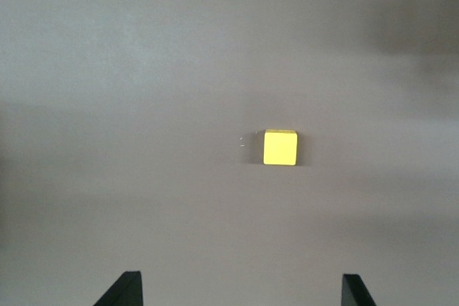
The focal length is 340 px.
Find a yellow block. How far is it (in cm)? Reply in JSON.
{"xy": [280, 142], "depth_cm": 50.6}
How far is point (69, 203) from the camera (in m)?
0.60
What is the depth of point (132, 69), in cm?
55.8
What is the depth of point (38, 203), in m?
0.61
